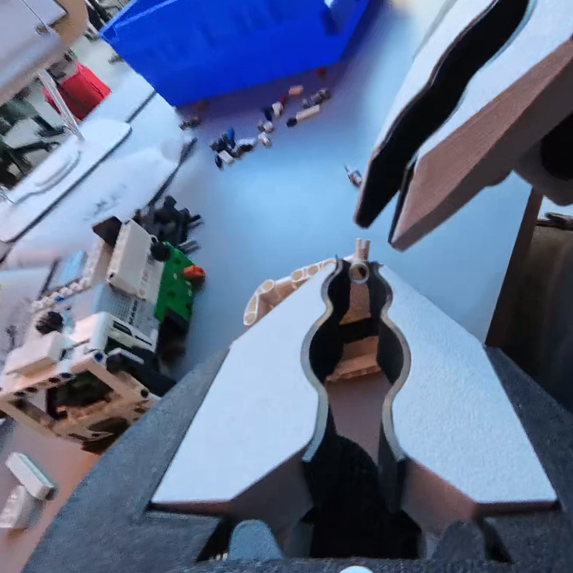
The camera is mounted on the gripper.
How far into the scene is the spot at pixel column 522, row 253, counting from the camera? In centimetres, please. about 20.6 cm
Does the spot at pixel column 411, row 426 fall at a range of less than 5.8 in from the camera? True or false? true
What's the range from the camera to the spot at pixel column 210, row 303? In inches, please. about 12.1 in
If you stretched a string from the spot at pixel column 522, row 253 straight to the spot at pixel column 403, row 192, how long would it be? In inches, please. about 5.1 in
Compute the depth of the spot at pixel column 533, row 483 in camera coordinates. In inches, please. about 2.3 in
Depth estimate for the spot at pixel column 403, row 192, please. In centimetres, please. about 11.8 cm
